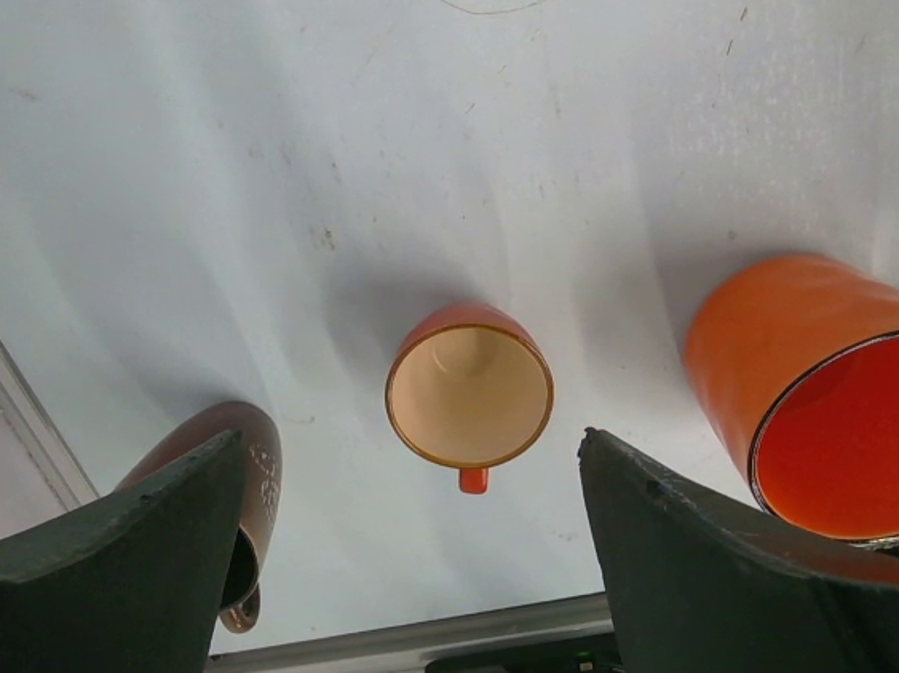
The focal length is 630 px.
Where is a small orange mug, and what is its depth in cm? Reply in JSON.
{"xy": [470, 381], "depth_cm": 28.5}
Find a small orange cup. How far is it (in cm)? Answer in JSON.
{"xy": [803, 350], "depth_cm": 20.4}
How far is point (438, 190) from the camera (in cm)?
25.7
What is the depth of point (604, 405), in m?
0.301
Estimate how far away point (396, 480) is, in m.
0.328
